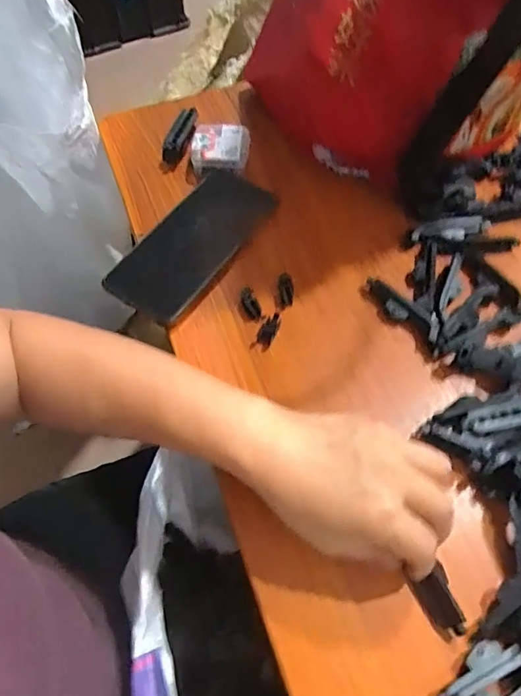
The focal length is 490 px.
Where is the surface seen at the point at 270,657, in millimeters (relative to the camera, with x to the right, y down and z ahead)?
(7, 241, 378)

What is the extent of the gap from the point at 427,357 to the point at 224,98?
0.372m

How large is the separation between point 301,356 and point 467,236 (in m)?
0.190

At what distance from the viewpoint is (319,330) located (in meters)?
0.402

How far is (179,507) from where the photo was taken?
0.458 metres

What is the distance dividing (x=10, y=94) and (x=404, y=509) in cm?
68.2

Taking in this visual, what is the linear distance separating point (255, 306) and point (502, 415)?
0.650ft

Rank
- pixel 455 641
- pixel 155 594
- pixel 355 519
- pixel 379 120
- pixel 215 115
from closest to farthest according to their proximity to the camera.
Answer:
1. pixel 355 519
2. pixel 455 641
3. pixel 155 594
4. pixel 379 120
5. pixel 215 115

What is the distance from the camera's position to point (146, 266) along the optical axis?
1.402 ft

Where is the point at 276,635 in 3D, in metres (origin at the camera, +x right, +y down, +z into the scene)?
(0.010, 0.171, 0.290)

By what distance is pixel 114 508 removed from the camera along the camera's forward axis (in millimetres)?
512

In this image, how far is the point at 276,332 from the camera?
39.2 cm

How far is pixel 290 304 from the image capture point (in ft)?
1.344

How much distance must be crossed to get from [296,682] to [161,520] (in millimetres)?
162

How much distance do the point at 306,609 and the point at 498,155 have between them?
0.449 metres

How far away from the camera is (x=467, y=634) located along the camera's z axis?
0.967ft

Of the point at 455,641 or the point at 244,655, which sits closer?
the point at 455,641

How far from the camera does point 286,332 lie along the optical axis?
398 mm

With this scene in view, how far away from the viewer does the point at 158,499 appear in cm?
40.3

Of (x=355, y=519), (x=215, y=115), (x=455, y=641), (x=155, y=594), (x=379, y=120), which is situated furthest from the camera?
(x=215, y=115)

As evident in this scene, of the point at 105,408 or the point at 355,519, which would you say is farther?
the point at 105,408

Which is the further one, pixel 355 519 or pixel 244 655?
pixel 244 655

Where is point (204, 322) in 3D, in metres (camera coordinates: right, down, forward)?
(-0.046, -0.021, 0.399)
